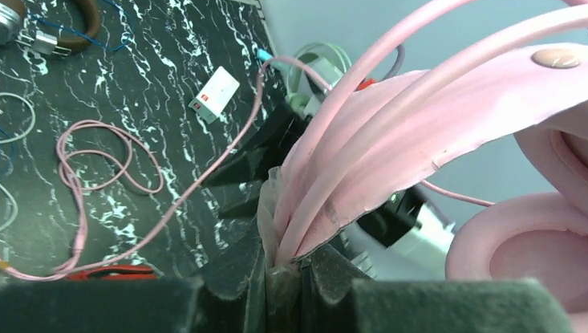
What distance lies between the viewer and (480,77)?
0.092 meters

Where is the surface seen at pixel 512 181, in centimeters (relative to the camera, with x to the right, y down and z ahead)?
(42.0, 3.0, 66.5)

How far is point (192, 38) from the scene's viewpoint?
2.403 feet

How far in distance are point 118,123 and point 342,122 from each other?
0.552 metres

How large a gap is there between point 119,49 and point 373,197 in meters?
0.648

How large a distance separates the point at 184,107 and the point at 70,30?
0.702 ft

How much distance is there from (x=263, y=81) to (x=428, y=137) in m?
0.792

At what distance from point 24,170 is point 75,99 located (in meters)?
0.134

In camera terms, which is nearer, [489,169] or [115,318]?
[115,318]

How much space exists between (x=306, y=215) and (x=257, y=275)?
0.020 metres

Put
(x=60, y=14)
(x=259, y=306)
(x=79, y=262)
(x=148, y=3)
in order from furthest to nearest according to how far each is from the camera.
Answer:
(x=148, y=3) → (x=60, y=14) → (x=79, y=262) → (x=259, y=306)

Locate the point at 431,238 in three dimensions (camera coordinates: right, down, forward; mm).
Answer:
(165, 87, 415)

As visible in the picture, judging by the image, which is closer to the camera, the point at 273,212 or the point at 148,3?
the point at 273,212

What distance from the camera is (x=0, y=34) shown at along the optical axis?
0.451 m

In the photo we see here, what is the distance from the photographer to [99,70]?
569mm

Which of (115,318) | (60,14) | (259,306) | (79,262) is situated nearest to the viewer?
(115,318)

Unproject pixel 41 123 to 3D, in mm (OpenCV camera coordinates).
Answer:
(-358, -61, 483)

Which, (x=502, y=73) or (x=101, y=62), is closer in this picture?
(x=502, y=73)

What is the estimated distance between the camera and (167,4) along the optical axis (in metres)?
0.715

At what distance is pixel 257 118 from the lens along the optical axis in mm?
798

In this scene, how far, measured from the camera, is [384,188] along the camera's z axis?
88 mm

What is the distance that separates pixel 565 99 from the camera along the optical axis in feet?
0.275

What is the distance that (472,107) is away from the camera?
0.289 ft
